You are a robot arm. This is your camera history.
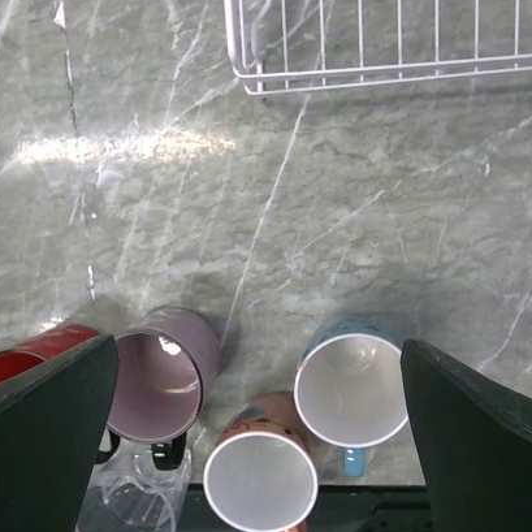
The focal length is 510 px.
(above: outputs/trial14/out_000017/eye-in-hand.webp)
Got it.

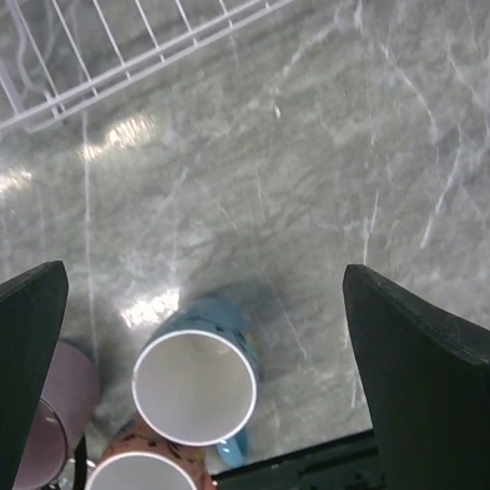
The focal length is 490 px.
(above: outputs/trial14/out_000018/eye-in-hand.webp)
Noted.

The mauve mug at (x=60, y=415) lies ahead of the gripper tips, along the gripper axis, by 3 centimetres.
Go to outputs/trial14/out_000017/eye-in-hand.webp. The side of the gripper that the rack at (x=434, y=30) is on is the right.
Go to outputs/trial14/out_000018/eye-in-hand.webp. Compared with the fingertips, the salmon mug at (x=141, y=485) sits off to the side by 5 centimetres left.
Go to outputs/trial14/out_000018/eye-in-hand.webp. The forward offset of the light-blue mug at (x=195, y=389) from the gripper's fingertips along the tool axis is 5 centimetres.
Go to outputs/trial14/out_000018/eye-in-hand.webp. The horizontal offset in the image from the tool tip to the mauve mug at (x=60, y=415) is 11 centimetres left.
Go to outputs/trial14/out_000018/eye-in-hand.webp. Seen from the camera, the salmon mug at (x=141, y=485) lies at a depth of 37 centimetres.
